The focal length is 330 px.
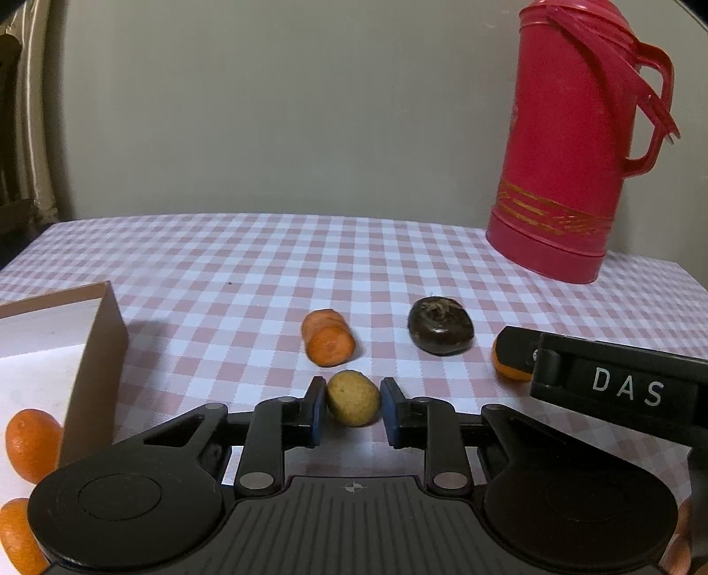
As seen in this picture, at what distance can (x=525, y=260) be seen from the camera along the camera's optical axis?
31.1cm

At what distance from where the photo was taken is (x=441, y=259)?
31.4cm

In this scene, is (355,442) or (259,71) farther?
(259,71)

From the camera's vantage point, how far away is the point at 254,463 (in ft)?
0.220

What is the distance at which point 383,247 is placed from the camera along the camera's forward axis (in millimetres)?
327

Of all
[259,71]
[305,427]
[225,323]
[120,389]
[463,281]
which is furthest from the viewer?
[259,71]

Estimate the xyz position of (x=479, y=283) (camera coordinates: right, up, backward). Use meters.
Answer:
(0.113, 0.018, -0.282)

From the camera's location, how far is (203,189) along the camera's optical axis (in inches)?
16.29

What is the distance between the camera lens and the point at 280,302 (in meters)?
0.241

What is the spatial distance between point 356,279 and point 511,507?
9.21 inches

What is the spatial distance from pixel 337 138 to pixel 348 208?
9.5 cm

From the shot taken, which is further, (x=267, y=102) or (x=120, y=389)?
(x=267, y=102)

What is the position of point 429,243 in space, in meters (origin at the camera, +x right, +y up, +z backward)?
(0.081, 0.065, -0.344)

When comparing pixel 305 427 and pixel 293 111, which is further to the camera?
pixel 293 111

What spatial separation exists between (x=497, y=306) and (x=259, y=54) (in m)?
0.395

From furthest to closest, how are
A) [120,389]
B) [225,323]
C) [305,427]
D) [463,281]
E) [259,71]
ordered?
[259,71] > [463,281] > [225,323] > [120,389] > [305,427]

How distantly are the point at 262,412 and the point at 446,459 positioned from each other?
5.4 cm

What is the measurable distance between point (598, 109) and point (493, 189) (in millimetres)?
201

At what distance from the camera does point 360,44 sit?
0.999 feet

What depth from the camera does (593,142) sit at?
0.220m

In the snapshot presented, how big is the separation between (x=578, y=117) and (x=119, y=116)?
586mm

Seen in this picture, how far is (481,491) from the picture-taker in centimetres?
5.9

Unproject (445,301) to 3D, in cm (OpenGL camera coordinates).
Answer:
(5.7, 0.1, -20.1)
